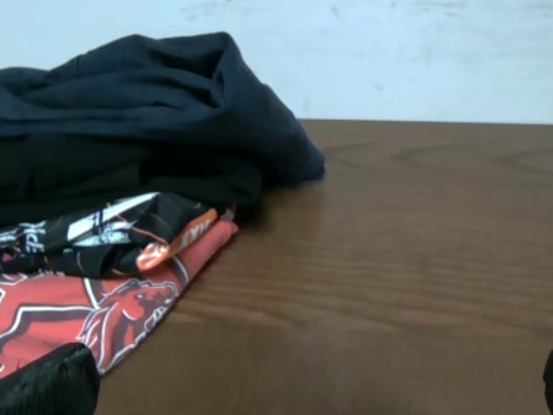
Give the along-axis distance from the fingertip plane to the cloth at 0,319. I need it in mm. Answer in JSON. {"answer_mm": 153}
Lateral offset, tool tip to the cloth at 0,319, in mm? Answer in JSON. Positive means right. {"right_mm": -194}
